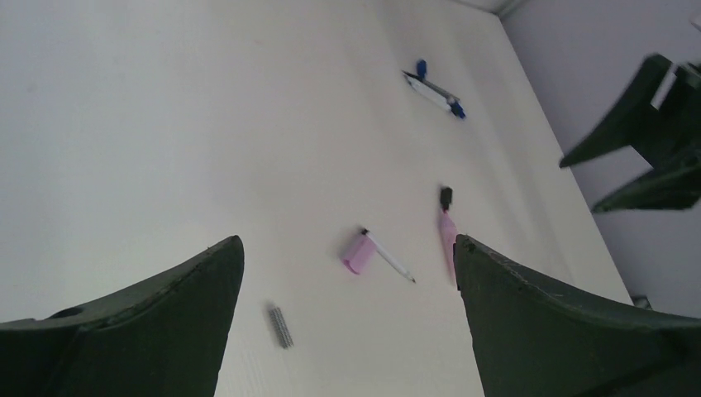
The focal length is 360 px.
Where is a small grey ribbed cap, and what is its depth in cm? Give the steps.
Location: (280, 325)
Endpoints: (270, 302), (287, 347)
Size in pixels = sqrt((287 - 270)^2 + (347 - 302)^2) = 48 px
Physical size: about 4.1 cm
Distance = focal length * physical size / size in pixels = 360 * 4.1 / 48 = 30.7 cm
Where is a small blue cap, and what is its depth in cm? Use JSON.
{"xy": [422, 68], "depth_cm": 56.9}
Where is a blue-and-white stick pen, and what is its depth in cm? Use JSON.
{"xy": [431, 93], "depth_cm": 56.0}
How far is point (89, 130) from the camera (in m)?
0.28
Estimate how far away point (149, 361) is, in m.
0.08
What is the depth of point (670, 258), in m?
0.70
